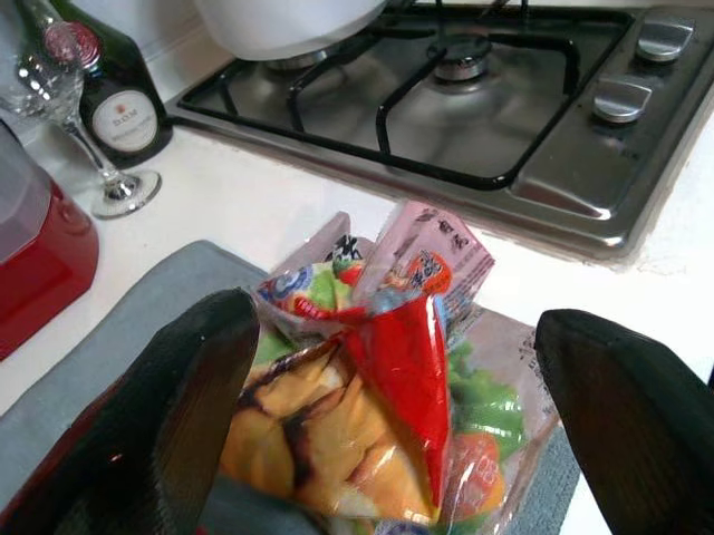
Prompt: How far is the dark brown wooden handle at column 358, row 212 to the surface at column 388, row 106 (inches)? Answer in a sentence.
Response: This photo doesn't show any dark brown wooden handle.

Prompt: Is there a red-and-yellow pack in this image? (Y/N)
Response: Y

